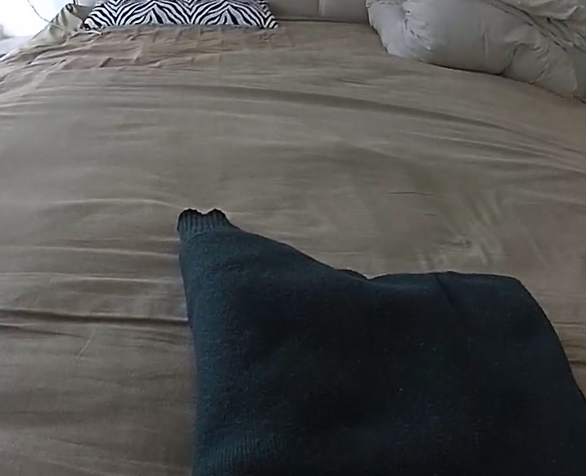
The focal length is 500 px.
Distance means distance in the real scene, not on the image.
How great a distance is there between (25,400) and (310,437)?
0.152m

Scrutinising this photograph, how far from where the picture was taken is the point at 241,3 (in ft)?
5.148

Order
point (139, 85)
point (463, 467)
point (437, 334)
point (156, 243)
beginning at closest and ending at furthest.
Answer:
point (463, 467) → point (437, 334) → point (156, 243) → point (139, 85)

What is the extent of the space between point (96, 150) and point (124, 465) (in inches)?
16.21

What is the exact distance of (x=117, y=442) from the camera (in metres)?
0.214

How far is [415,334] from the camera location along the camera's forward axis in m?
0.254

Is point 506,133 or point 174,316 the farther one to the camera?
point 506,133

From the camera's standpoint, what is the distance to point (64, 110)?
0.661 metres

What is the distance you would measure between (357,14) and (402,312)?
1741mm

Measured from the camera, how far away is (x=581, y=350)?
0.338 metres

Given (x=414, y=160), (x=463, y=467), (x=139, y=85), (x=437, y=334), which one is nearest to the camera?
(x=463, y=467)

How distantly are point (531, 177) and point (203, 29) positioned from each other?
43.44 inches

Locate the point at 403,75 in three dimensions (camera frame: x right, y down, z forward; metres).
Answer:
(0.256, -0.370, 1.068)

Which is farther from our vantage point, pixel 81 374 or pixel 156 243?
pixel 156 243

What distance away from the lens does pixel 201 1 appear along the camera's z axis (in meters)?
1.567

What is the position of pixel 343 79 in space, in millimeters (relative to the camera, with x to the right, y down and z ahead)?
(105, -304, 926)

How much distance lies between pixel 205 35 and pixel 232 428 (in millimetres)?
1288

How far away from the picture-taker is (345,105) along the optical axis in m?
0.760

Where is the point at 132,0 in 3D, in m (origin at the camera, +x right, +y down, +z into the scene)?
(-0.473, -0.847, 1.535)

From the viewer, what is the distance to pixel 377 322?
0.841 ft

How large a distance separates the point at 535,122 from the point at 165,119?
73.1 centimetres

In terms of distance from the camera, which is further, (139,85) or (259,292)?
(139,85)

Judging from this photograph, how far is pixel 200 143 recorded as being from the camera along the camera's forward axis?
560 millimetres
